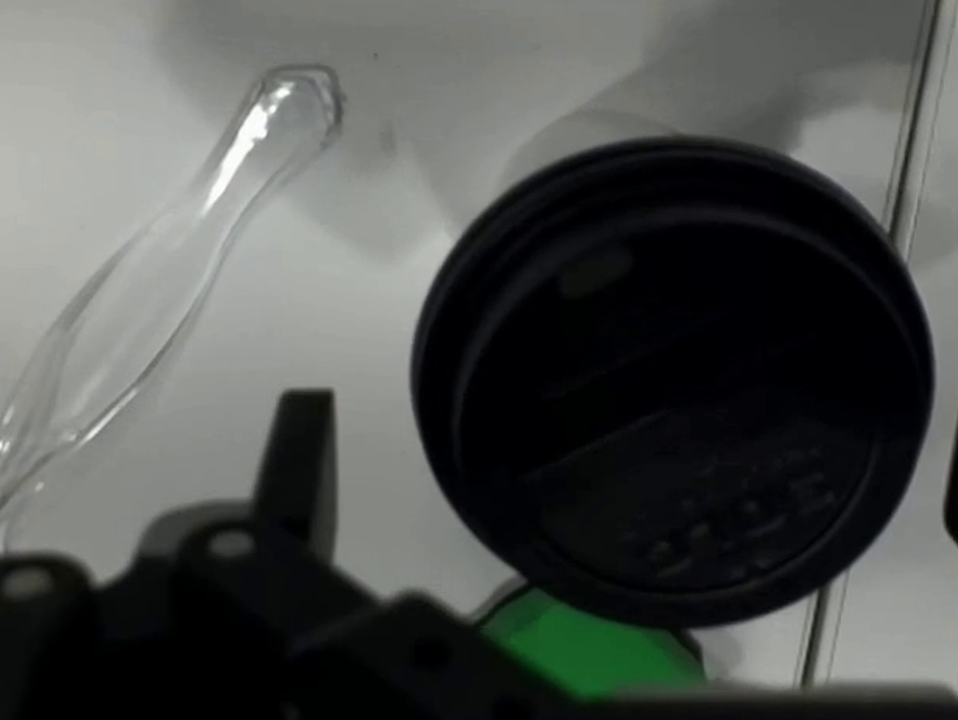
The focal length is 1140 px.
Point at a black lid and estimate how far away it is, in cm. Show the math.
Location: (674, 381)
Edge pixels: (412, 383), (933, 383)
Size in the image = 933 - 412 = 521 px
Real size ≈ 7.4 cm
Depth = focal length · real size / size in the image = 1140 · 7.4 / 521 = 16.2 cm
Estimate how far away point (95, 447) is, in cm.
29.0
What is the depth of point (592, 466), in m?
0.167
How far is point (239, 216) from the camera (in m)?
0.267
